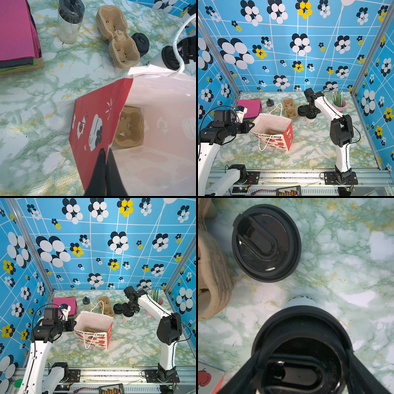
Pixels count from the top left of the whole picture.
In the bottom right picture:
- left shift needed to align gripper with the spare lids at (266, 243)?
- Yes
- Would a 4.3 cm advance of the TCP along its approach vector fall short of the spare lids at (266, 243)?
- Yes
